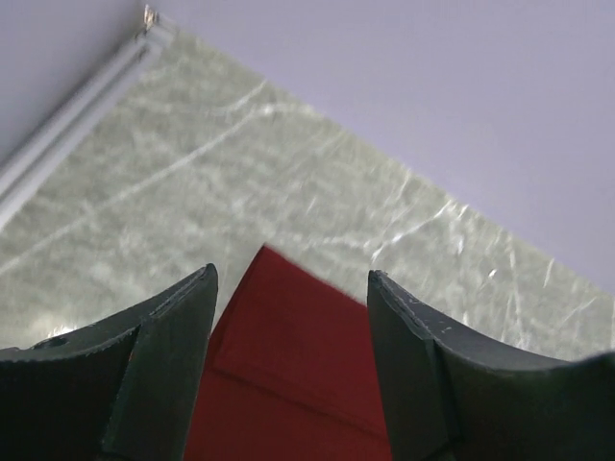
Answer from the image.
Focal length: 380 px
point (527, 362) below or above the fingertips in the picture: Below.
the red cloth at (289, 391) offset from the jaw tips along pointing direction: 2.2 cm.
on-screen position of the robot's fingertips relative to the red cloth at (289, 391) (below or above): Above.
